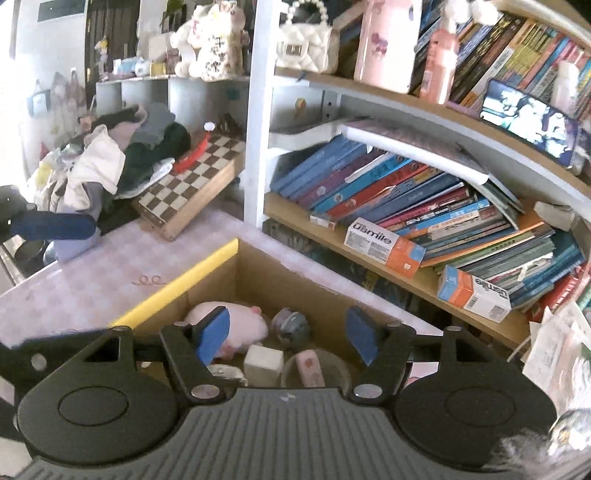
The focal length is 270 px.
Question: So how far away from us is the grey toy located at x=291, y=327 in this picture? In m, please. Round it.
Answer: ~0.33 m

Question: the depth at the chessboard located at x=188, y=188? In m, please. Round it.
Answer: ~0.53 m

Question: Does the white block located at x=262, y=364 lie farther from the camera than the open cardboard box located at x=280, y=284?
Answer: Nope

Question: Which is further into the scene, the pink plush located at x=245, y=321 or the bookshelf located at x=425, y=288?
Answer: The bookshelf

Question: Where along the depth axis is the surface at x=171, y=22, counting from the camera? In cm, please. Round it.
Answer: ~76 cm

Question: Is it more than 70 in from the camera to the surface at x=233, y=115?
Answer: Nope

